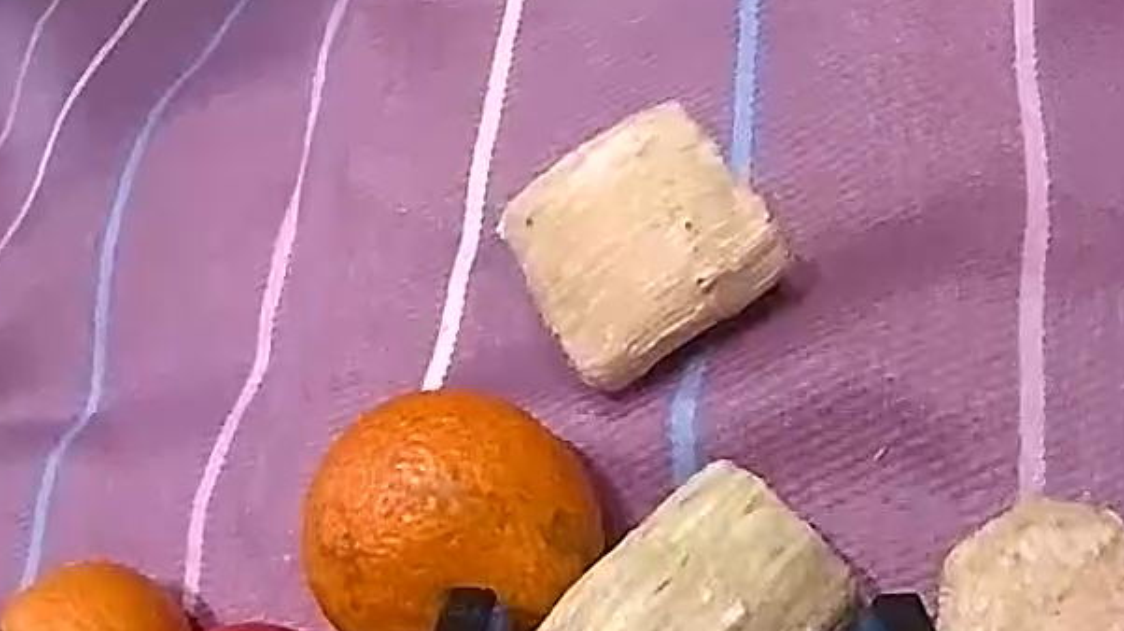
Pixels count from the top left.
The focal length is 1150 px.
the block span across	0.030 metres
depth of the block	0.140 metres
